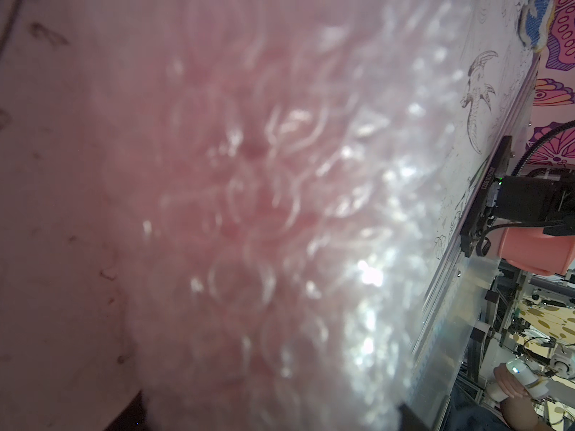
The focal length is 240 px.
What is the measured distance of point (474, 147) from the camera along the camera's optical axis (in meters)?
0.307

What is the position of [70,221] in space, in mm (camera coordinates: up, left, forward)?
(-1, 55, 57)

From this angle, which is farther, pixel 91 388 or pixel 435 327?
pixel 435 327

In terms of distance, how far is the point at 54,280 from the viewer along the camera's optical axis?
0.057 meters

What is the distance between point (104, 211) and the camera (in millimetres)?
62

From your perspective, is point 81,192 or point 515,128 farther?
point 515,128

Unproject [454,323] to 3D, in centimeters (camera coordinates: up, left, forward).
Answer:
(-19.5, -32.2, 49.7)

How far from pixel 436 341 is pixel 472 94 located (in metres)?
0.362

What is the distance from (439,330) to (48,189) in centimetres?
51.4

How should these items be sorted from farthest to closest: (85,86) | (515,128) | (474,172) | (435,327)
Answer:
1. (515,128)
2. (435,327)
3. (474,172)
4. (85,86)

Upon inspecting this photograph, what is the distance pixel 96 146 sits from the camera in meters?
0.058

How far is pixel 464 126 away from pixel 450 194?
0.067 metres

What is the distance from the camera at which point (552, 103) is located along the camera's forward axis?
51.6cm

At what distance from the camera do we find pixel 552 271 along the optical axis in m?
0.433

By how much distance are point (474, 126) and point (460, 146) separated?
1.68 inches

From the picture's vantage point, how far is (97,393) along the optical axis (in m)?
0.071

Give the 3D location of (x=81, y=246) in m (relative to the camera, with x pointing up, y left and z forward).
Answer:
(-0.008, 0.054, 0.060)

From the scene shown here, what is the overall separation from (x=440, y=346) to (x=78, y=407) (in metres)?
0.541

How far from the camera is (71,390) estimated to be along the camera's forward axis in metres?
0.066

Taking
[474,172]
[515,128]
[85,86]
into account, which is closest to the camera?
[85,86]

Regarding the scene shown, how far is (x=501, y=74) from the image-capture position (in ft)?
1.028

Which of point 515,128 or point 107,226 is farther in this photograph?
point 515,128

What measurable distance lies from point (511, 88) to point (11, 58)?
513 mm
